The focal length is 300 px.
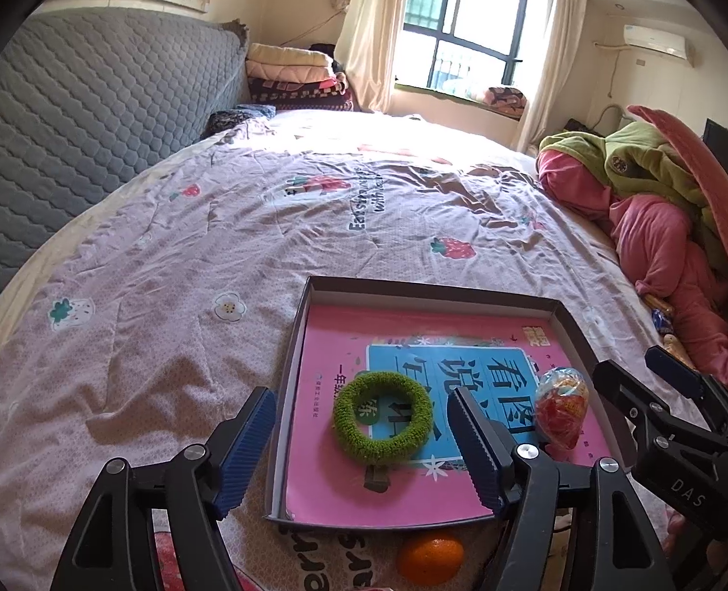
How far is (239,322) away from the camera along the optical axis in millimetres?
269

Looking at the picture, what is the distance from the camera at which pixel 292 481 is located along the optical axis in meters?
0.167

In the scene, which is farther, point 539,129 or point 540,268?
point 539,129

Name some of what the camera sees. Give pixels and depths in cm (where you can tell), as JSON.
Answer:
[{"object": "bed", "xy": [175, 319], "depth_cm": 24.6}, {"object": "shallow cardboard tray", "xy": [570, 327], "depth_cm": 29.1}, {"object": "fuzzy green ring", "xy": [382, 418]}, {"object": "pink workbook", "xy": [320, 470], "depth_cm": 17.6}, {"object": "orange", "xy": [430, 559], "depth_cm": 11.4}]

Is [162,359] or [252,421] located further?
[162,359]

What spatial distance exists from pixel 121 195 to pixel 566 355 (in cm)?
82.0

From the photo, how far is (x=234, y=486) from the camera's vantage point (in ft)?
0.227

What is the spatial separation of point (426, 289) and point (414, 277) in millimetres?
60

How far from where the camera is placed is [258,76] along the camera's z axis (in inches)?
51.23

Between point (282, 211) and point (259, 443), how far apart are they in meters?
0.391

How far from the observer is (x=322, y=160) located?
2.077 ft

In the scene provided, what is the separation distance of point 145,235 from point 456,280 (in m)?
0.447

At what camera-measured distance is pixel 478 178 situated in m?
0.713

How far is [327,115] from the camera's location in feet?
4.051

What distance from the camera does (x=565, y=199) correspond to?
746mm

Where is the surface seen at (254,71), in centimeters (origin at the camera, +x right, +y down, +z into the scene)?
(-61.7, -129.1, 127.6)

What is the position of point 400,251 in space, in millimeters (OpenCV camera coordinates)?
(49, -60, 401)

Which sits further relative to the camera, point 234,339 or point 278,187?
point 278,187
